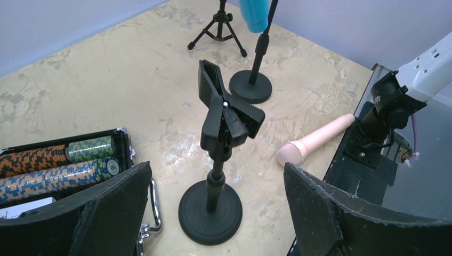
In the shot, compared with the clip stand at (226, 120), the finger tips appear lower.
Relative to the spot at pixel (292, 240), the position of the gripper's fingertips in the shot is higher.
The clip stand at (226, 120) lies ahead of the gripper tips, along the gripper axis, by 4.0 cm.
